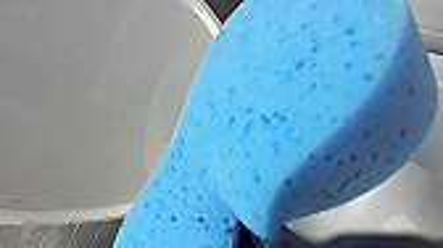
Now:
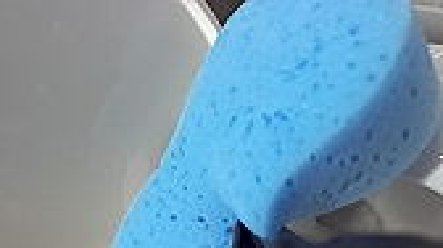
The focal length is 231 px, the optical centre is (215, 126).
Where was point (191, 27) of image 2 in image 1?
[204, 33]
